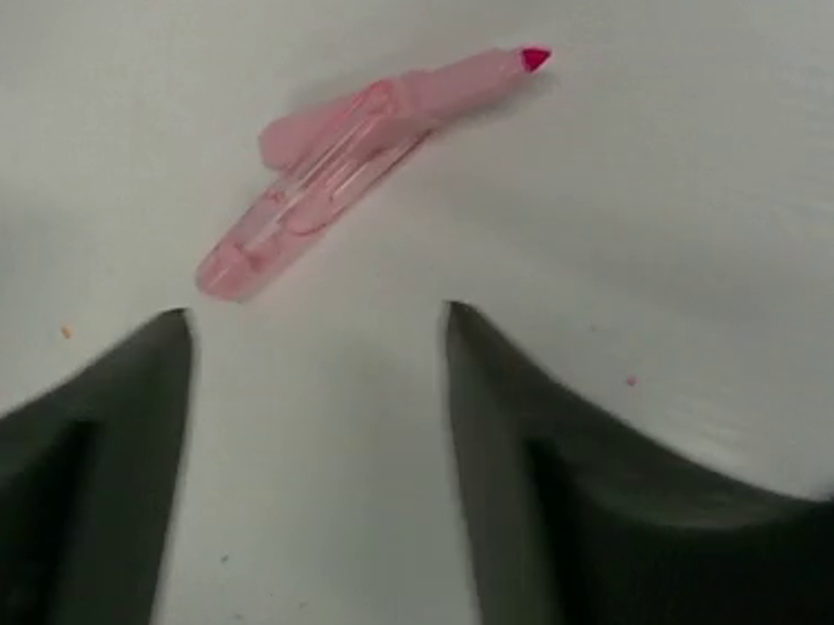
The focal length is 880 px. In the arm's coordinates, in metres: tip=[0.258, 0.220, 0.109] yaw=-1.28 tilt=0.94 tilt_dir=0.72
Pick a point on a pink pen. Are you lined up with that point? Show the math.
Pink pen: pixel (331, 173)
Going straight down, the gripper lands at: (493, 274)
Error right in the image ≈ -0.044 m
Error up in the image ≈ 0.026 m
Image right, in the arm's axes = (cos(yaw), sin(yaw)) = (cos(-1.28), sin(-1.28)) = (0.287, -0.958)
Image up, in the arm's axes = (-sin(yaw), cos(yaw)) = (0.958, 0.287)
Move = error right × image right + error up × image up = -0.044 × (0.287, -0.958) + 0.026 × (0.958, 0.287) = (0.012, 0.050) m
New position = tip + move = (0.258, 0.220) + (0.012, 0.050) = (0.270, 0.270) m
Distance to move = √(0.012² + 0.050²) = 0.051 m
Lined up (within 0.02 m)? 0.051 ≥ 0.02, so no
